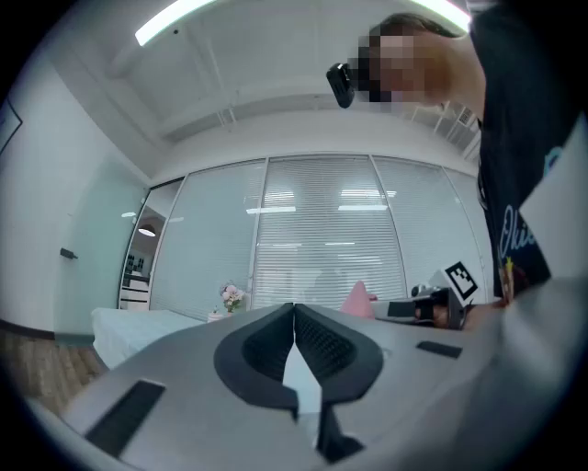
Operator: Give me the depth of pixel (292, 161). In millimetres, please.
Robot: Approx. 1329 millimetres
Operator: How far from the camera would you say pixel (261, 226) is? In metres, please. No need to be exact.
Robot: Approx. 1.08 metres
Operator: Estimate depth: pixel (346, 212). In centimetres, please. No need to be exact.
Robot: Approx. 105 centimetres
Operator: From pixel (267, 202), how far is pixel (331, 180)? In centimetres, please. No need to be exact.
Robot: Approx. 60 centimetres
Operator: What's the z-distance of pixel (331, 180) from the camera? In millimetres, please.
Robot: Approx. 1182 millimetres
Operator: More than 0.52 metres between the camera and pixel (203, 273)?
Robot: Yes
